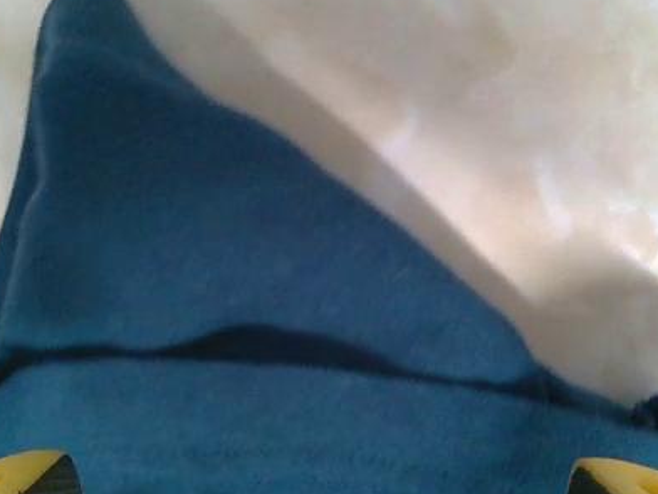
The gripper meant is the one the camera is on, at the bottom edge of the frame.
1. I'd like the distance from the camera to the navy cloth @ (x=321, y=447). Answer in inches. Tell me briefly.
Its depth is about 5.2 inches.
